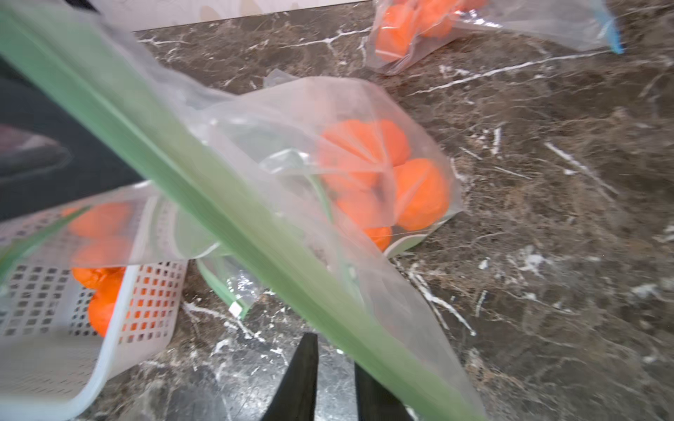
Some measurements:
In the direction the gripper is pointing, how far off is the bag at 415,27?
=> The gripper's remaining advance to be level with the bag at 415,27 is 330 mm.
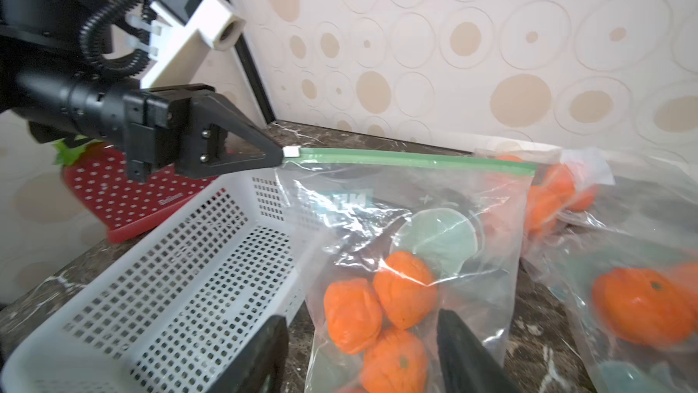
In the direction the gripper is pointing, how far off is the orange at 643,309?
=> The gripper's remaining advance to be level with the orange at 643,309 is 111 mm.
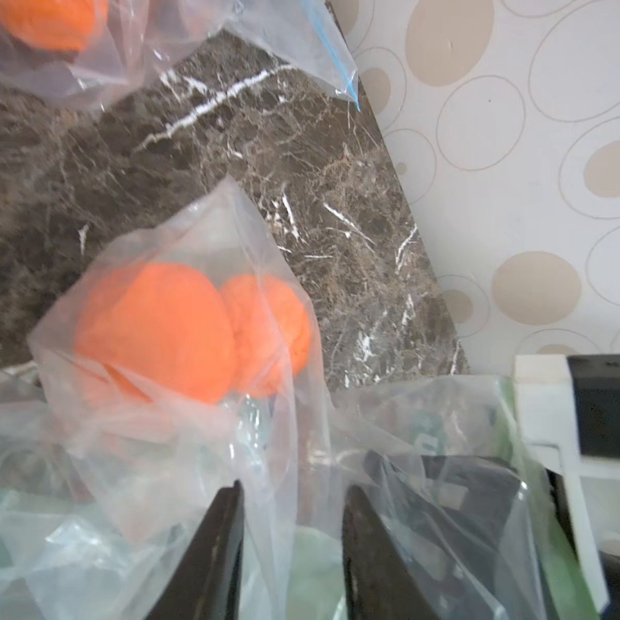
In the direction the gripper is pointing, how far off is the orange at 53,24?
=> The gripper's remaining advance to be level with the orange at 53,24 is 130 mm.
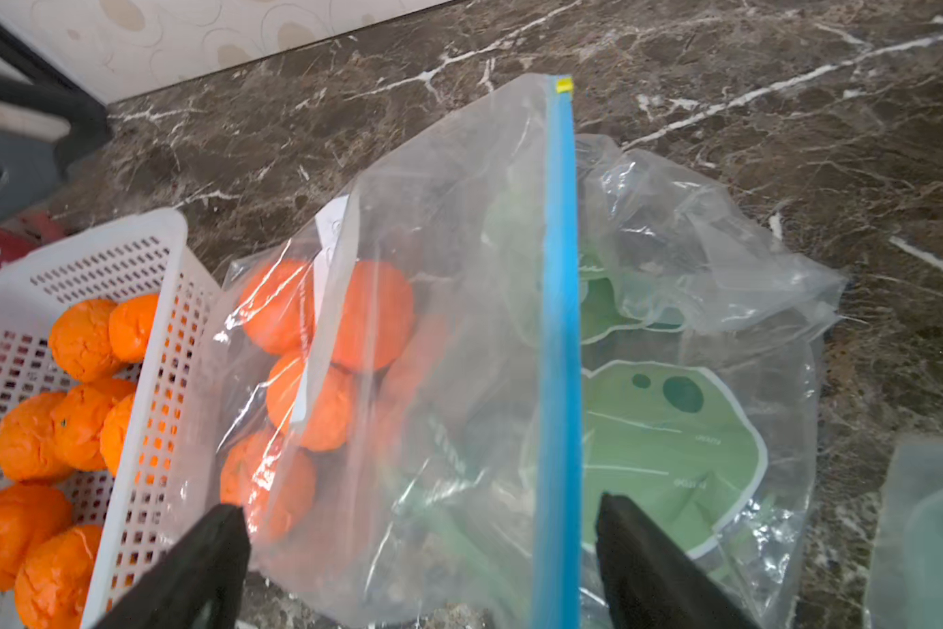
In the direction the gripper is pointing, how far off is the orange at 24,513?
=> The gripper's remaining advance to be level with the orange at 24,513 is 169 mm.
